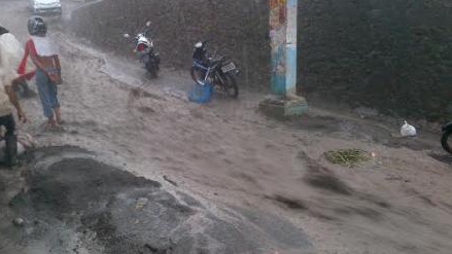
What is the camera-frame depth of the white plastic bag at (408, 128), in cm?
961.7
